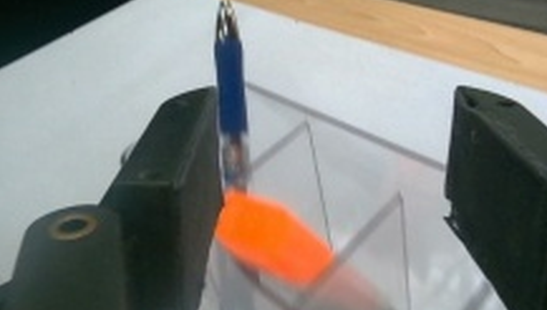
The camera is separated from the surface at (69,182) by 14.4 inches.
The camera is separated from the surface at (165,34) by 19.8 inches.
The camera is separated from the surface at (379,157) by 7.3 inches.
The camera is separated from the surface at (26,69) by 19.7 inches.
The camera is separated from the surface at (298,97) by 15.4 inches.
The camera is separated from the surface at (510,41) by 16.6 inches.
